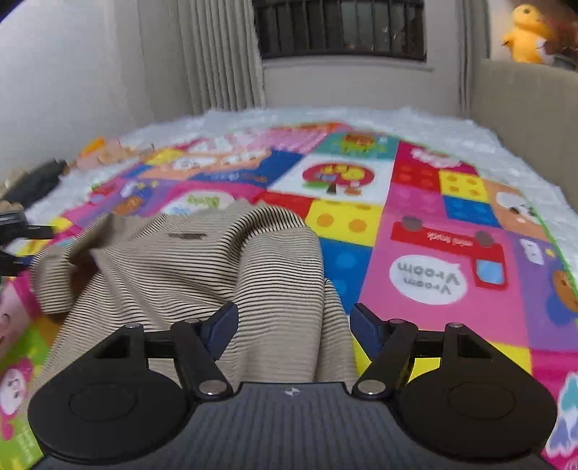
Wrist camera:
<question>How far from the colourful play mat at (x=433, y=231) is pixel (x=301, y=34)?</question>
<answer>82.9 in</answer>
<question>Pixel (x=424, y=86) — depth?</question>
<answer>61.5 in</answer>
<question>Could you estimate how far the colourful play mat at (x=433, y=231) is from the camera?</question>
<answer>12.1 in</answer>
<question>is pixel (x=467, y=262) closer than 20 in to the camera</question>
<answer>Yes</answer>
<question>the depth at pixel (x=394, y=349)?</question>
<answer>2.9 in</answer>
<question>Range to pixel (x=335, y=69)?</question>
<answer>66.4 in</answer>
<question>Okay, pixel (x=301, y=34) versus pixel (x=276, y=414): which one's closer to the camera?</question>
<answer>Pixel (x=276, y=414)</answer>
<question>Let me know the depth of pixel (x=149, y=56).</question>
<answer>55.7 in</answer>
